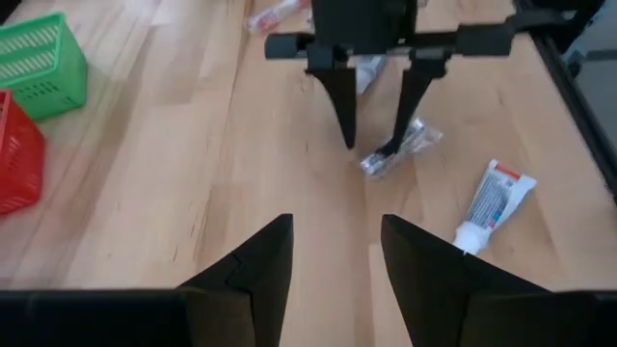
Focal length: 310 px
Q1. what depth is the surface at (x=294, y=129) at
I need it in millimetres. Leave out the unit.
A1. 313

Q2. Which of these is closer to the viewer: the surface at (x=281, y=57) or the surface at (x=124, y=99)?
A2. surface at (x=281, y=57)

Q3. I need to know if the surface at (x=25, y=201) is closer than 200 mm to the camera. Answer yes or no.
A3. No

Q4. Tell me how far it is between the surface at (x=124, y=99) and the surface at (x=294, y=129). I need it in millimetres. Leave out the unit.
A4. 210

